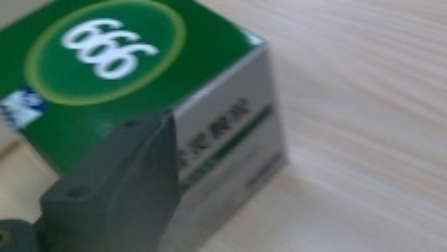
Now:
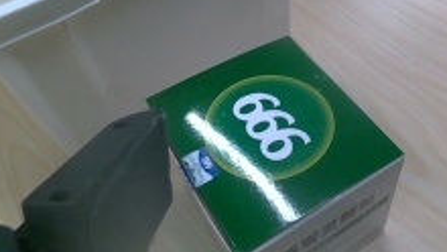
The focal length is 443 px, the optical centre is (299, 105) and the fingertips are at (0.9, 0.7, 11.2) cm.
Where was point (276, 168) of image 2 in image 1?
[116, 87]
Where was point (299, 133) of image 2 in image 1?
[144, 47]
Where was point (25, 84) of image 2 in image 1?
out of view
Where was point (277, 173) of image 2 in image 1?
[117, 91]
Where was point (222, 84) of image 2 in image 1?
[49, 20]
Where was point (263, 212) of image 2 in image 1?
[101, 133]
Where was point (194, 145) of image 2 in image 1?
[15, 85]
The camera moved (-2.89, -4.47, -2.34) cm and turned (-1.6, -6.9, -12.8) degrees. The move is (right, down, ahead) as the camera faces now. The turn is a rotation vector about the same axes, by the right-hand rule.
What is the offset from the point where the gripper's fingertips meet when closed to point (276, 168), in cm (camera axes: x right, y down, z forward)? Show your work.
In image 1: (116, 87)
Lens distortion: small
With the camera's turn undone = (116, 87) rotated by (1.6, 6.9, 12.8) degrees = (184, 43)
Shift in y = 43 − 168 = -125 px
Pixels from centre = 43 − 105 = -62 px
Depth = (focal length × move down − pixels from centre × move ahead) / shift = (443 × (-4.47) − (-62) × (-2.34)) / (-125) = (-1980.21 − 145.08) / (-125) = -2125.29 / (-125) = 17.0 cm
Right of the camera = (x − centre x) × depth / focal length = (276 − 299) × 17.0 / 443 = -0.9 cm
Down from the camera = (y − centre y) × depth / focal length = (168 − 105) × 17.0 / 443 = 2.4 cm
Offset = (right, down, depth) − fingertips = (-0.9, 2.4, 17.0) − (0.9, 0.7, 11.2) = (-1.8, 1.7, 5.8) cm
Is that point where the fingertips would close? no
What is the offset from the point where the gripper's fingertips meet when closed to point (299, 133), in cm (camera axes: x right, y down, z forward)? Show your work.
In image 1: (144, 47)
Lens distortion: small
With the camera's turn undone = (144, 47) rotated by (1.6, 6.9, 12.8) degrees = (218, 10)
Shift in y = 10 − 133 = -123 px
Pixels from centre = 10 − 105 = -95 px
Depth = (focal length × move down − pixels from centre × move ahead) / shift = (443 × (-4.47) − (-95) × (-2.34)) / (-123) = (-1980.21 − 222.3) / (-123) = -2202.51 / (-123) = 17.9 cm
Right of the camera = (x − centre x) × depth / focal length = (299 − 299) × 17.9 / 443 = 0.0 cm
Down from the camera = (y − centre y) × depth / focal length = (133 − 105) × 17.9 / 443 = 1.1 cm
Offset = (right, down, depth) − fingertips = (0.0, 1.1, 17.9) − (0.9, 0.7, 11.2) = (-0.9, 0.4, 6.7) cm
Is that point where the fingertips would close? no
